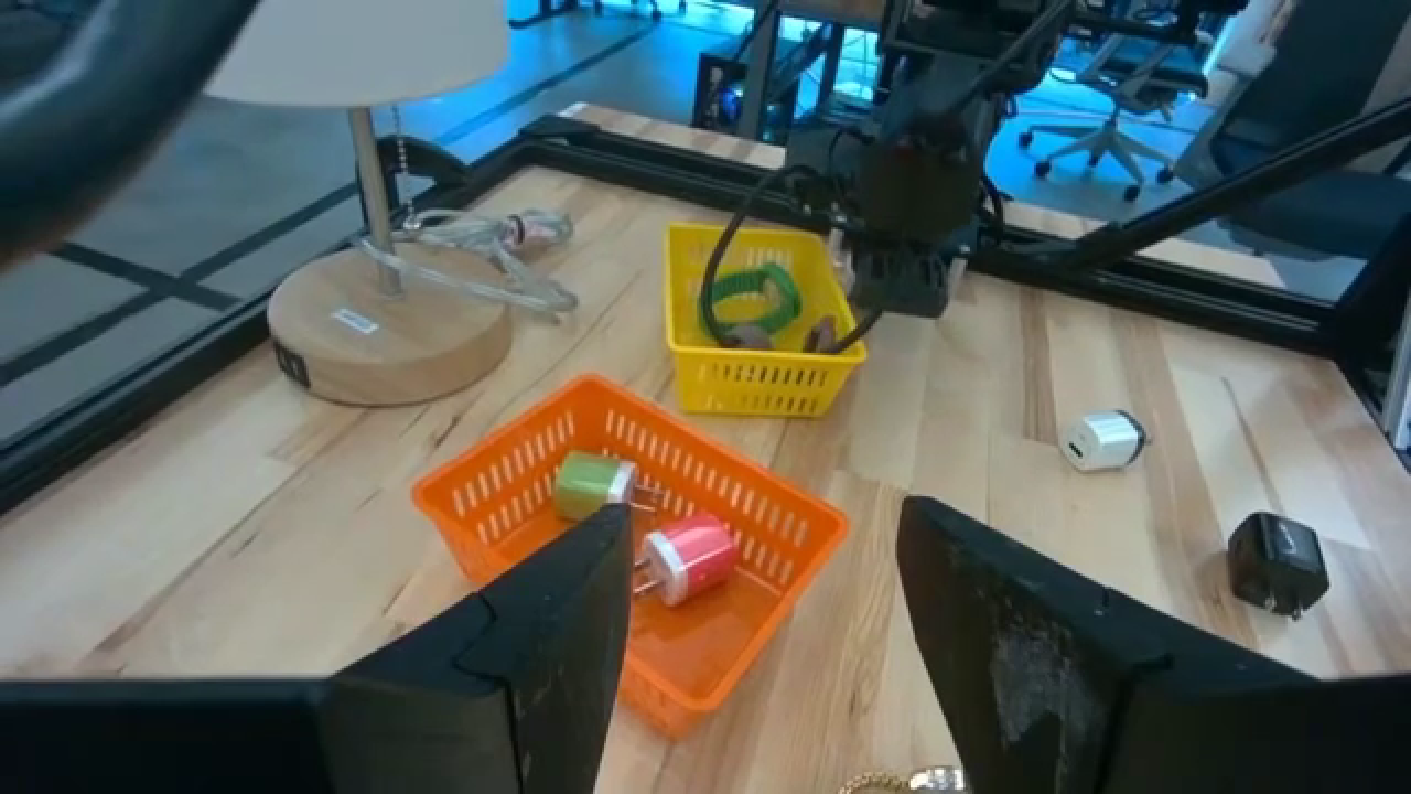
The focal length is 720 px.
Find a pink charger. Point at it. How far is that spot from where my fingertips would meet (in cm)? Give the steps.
Where the fingertips would meet: pixel (776, 528), depth ~ 11.0 cm
Pink charger: pixel (688, 559), depth ~ 31.5 cm
Ahead = object depth - fingertip depth = 31.5 - 11.0 = 20.5 cm
Right of the fingertips ~ -1.9 cm
Down from the fingertips ~ 5.0 cm
Straight-line distance = sqrt(ahead**2 + right**2 + down**2) = sqrt(20.5**2 + (-1.9)**2 + 5.0**2) = 21.2 cm
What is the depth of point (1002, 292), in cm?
60.1
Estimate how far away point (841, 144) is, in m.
0.444
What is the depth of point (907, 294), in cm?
43.5
